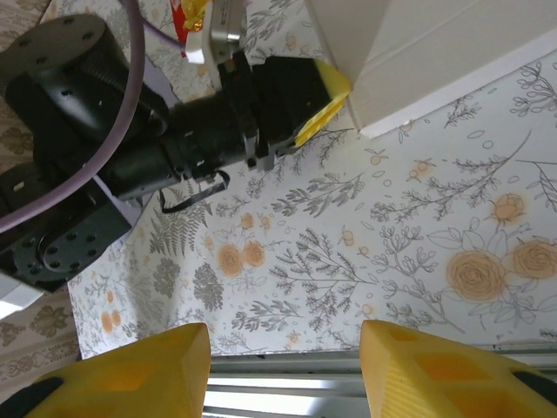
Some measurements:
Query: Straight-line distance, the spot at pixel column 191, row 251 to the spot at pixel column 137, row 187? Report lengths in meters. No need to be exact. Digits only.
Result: 0.23
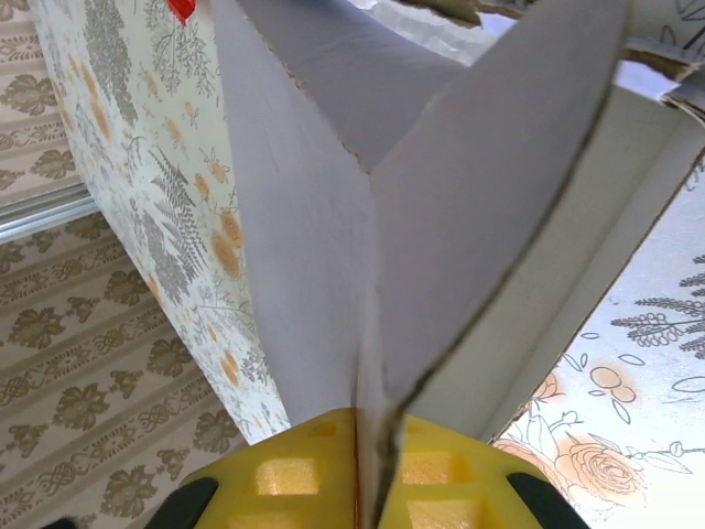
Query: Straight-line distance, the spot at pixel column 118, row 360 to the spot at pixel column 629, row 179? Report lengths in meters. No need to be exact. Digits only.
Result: 0.74
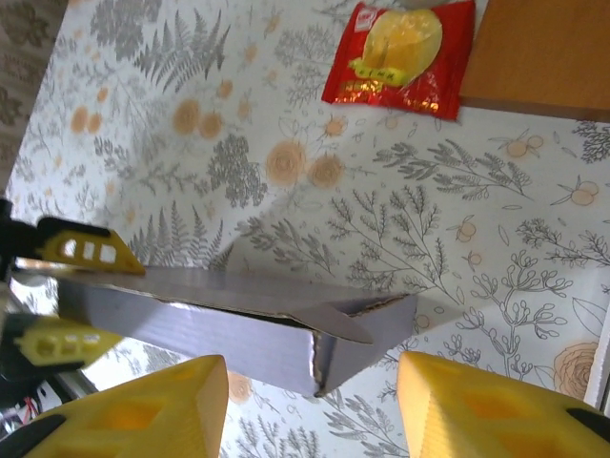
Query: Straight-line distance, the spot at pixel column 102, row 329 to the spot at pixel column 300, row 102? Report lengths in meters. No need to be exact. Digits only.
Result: 0.23
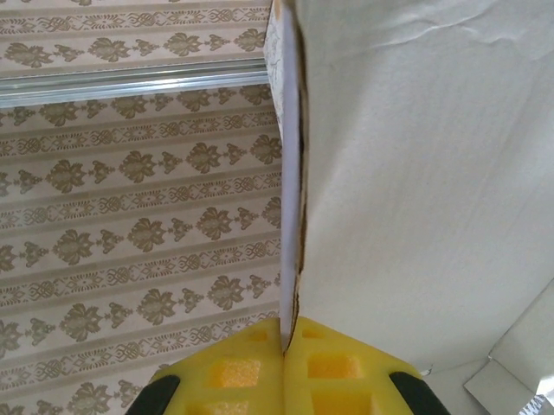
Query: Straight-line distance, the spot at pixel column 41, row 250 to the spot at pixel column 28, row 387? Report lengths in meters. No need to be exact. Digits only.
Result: 0.24
